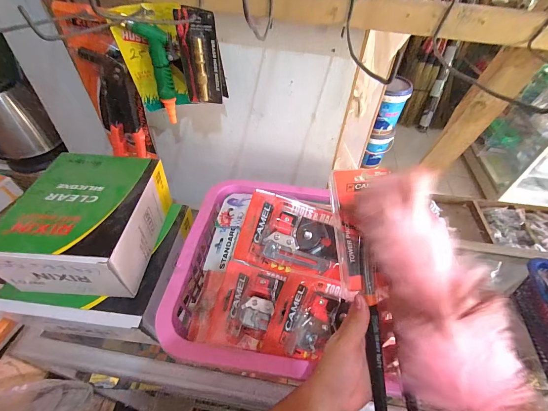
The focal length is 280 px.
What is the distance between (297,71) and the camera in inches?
19.41

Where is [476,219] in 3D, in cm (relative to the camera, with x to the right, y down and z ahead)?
(84.9, 6.0, 116.3)

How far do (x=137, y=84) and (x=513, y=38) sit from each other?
582 millimetres

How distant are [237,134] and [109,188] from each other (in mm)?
293

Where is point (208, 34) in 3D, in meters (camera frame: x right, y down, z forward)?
(-0.098, -0.256, 0.416)

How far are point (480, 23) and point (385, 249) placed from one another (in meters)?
0.35

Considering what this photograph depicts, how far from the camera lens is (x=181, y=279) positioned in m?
0.38

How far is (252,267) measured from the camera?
0.39 meters

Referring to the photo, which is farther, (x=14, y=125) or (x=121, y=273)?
(x=14, y=125)

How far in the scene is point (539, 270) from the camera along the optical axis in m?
0.48

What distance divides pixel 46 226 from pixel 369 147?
249.4 centimetres

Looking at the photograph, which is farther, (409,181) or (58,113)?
(58,113)

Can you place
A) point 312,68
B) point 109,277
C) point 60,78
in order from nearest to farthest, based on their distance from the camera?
point 109,277 → point 312,68 → point 60,78

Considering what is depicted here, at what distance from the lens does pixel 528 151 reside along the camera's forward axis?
6.842 feet

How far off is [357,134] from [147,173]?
73.94 inches

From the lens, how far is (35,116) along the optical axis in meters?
0.73

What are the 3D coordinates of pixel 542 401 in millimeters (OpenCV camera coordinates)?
(536, 392, 554)

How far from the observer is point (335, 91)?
1.656 ft

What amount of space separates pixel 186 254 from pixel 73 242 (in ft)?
0.45

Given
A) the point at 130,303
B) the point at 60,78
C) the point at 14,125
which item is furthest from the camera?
the point at 14,125

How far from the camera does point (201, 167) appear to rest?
0.67 m

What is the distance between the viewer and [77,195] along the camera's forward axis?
381 mm

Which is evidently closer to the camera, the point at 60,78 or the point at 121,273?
the point at 121,273
